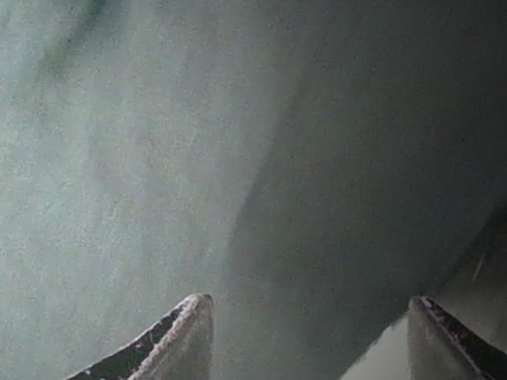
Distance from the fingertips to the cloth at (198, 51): 6.7 cm.
